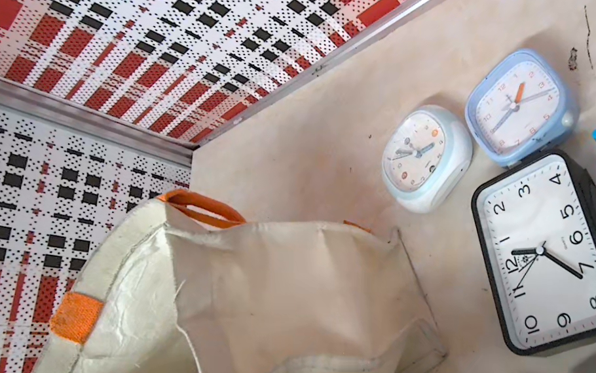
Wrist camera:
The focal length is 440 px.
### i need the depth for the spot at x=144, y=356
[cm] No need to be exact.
48 cm

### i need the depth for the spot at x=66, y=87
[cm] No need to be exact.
86 cm

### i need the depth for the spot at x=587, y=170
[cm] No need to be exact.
33 cm

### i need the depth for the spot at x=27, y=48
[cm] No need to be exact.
78 cm

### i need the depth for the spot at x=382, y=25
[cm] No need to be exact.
61 cm

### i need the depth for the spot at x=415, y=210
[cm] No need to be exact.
45 cm

